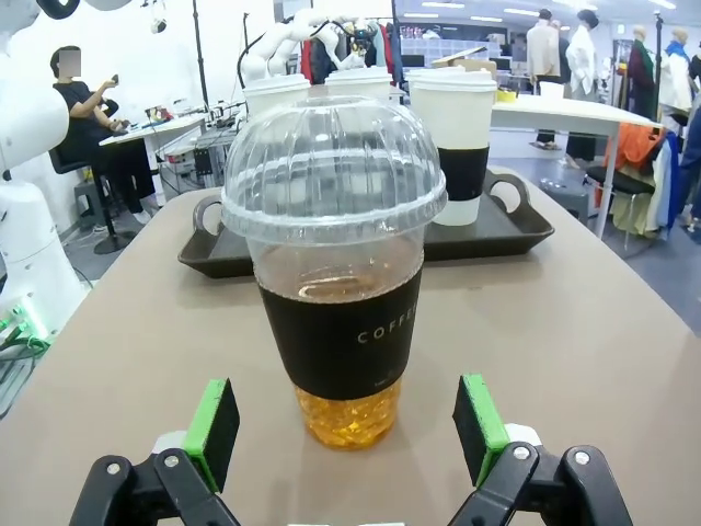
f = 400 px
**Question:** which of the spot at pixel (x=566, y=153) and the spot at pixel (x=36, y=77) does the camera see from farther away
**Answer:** spot at pixel (x=566, y=153)

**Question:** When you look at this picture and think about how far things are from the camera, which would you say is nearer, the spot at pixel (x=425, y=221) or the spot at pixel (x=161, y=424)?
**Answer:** spot at pixel (x=425, y=221)

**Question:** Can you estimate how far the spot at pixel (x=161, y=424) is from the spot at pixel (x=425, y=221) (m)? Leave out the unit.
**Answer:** 0.216

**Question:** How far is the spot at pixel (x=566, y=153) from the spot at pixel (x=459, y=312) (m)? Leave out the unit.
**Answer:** 4.326

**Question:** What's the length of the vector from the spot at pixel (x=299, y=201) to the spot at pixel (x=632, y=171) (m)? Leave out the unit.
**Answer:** 2.869

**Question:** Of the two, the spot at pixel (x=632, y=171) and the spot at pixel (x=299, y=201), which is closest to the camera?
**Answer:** spot at pixel (x=299, y=201)

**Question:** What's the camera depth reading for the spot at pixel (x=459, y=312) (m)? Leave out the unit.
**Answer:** 0.316

